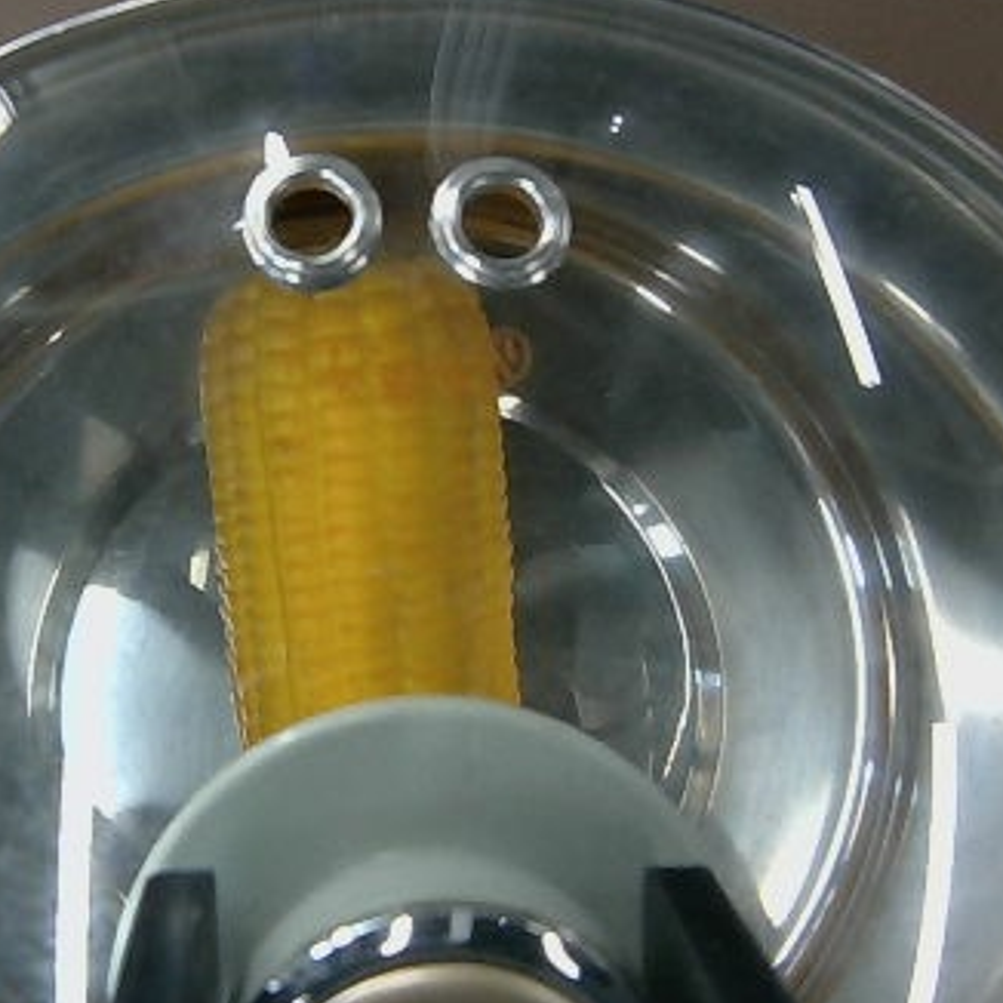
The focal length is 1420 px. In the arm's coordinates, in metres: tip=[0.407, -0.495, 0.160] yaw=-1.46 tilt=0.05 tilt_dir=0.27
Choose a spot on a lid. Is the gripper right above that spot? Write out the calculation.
Lid: pixel (899, 558)
Spot straight below the gripper: (428, 946)
Error right in the picture: about 0.085 m
Error up in the picture: about 0.031 m
Picture right, in the arm's axes = (cos(yaw), sin(yaw)) = (cos(-1.46), sin(-1.46)) = (0.111, -0.994)
Picture up, in the arm's axes = (-sin(yaw), cos(yaw)) = (0.994, 0.111)
Move = error right * picture right + error up * picture up = 0.085 * (0.111, -0.994) + 0.031 * (0.994, 0.111) = (0.040, -0.081) m
New position = tip + move = (0.407, -0.495) + (0.040, -0.081) = (0.447, -0.576) m
Length of the move = sqrt(0.040^2 + (-0.081)^2) = 0.090 m
Lined up (within 0.02 m)? 0.090 >= 0.02, so no
